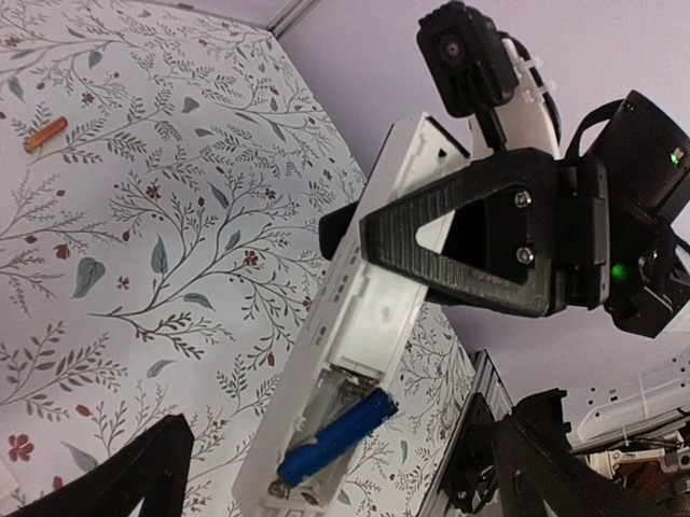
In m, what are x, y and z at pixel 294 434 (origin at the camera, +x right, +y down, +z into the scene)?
(-0.014, 0.054, 0.099)

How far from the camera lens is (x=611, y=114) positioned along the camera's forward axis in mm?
166

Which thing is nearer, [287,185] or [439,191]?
[439,191]

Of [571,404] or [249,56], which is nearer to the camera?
[571,404]

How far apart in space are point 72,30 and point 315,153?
1.146 feet

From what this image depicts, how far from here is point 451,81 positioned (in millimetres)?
155

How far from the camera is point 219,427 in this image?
0.759 ft

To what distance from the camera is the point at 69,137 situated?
0.755 ft

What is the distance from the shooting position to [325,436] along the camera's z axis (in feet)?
0.331

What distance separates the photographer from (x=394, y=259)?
0.106 meters

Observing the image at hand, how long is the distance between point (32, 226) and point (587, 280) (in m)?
0.314

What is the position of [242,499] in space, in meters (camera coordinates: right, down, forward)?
(-0.032, 0.080, 0.098)

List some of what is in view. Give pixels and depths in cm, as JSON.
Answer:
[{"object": "blue battery", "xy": [336, 436], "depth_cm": 10.1}, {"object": "orange-red battery", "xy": [46, 133], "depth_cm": 20.8}, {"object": "white remote control", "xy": [372, 291], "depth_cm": 10.9}]

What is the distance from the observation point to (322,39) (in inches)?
24.02

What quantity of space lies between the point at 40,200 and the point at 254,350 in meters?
0.203

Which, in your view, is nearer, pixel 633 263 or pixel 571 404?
pixel 633 263

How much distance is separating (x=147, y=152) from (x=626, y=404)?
0.554m

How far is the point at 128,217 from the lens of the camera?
250mm
